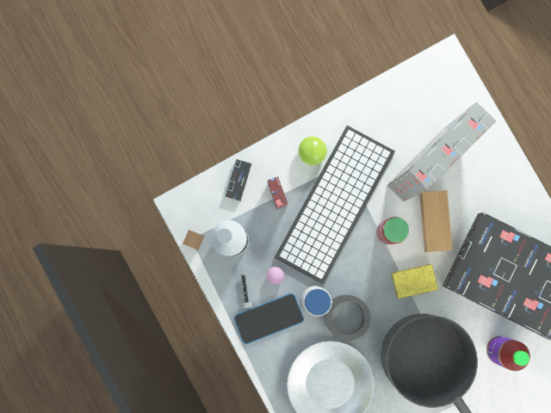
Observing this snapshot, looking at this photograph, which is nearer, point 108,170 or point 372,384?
point 372,384

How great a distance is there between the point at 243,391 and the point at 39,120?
3.629 feet

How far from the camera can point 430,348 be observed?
6.009 ft

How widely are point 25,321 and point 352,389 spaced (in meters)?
1.22

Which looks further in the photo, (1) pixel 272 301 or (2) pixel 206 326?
(2) pixel 206 326

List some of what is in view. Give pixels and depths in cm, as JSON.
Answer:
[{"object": "keyboard", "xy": [334, 204], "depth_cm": 184.7}, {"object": "phone", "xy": [269, 318], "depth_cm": 183.3}]

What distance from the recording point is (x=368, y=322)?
179.3 cm

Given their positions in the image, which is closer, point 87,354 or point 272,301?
point 272,301

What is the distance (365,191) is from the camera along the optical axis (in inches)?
72.68

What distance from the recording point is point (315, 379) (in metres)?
1.83

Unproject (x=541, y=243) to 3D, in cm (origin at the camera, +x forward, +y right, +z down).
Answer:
(180.1, 60.8, 8.4)

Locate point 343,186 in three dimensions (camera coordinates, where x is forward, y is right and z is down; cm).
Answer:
(184.7, 16.1, -4.7)

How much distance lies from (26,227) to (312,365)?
1200 mm

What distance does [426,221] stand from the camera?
1823mm

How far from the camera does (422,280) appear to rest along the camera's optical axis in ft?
5.97

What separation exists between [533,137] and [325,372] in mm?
1219

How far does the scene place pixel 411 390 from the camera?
5.986ft

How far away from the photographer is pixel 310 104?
259.4cm
